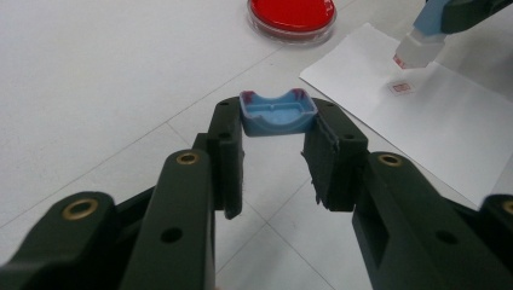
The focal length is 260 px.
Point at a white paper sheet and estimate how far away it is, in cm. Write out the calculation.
Pixel: (438, 116)
Opposite edges: (341, 43), (506, 162)
Apparent size = sqrt((506 - 341)**2 + (162 - 43)**2) = 203 px
Real size ~ 14.7 cm
Depth = focal length * real size / apparent size = 260 * 14.7 / 203 = 18.8 cm
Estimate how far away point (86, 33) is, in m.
0.21
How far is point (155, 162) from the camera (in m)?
0.15
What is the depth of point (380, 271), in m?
0.07
